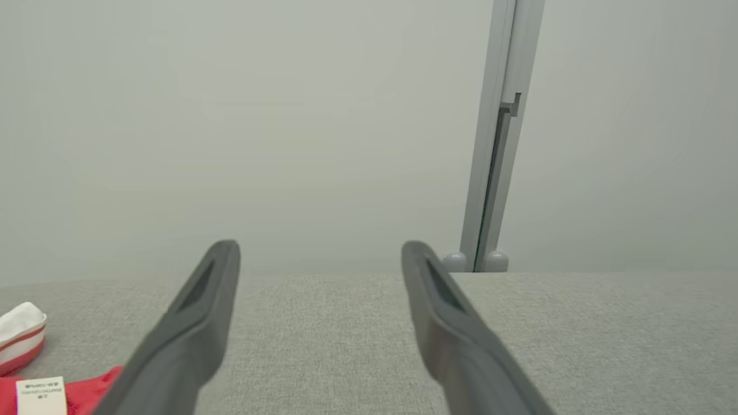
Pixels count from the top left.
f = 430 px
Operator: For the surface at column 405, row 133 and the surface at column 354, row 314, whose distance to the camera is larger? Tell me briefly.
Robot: Probably the surface at column 405, row 133.
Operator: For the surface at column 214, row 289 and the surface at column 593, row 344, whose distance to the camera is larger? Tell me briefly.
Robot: Probably the surface at column 593, row 344.
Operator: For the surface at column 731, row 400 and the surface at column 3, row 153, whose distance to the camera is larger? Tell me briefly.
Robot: Probably the surface at column 3, row 153.
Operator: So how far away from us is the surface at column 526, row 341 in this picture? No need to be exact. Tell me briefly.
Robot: Looks like 317mm.
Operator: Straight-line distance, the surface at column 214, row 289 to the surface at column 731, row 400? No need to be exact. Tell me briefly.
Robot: Around 334mm, point to point.
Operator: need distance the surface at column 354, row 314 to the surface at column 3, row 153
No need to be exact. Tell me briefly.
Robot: It comes to 627mm.
